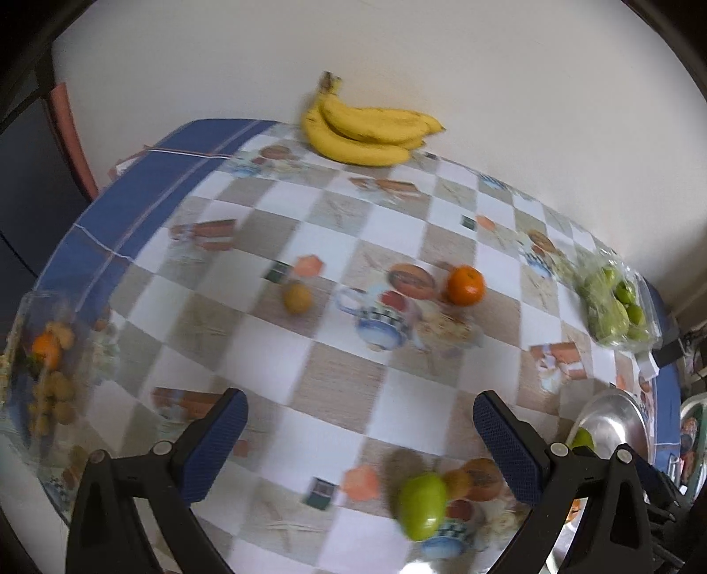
Q1. Quick check: how far is the surface at (307, 100) from the surface at (382, 383)? In centimeters, please. Number only.
A1. 48

Q2. Quick check: how far is the surface at (571, 173) from the surface at (490, 216)? In centimeters, please. Number only.
A2. 22

Q3. Quick check: how far is the surface at (372, 303) from the surface at (473, 399)? In centimeters, please. Number only.
A3. 13

Q4. At what distance from the camera does the surface at (473, 399) appear? In centimeters, please. Number only.
A4. 22

Q5. What depth does the camera see the surface at (307, 100) at? In centimeters, please. Number only.
A5. 38

Q6. Checking: how far is the surface at (382, 383) from my camera right now? In centimeters, please. Number only.
A6. 22

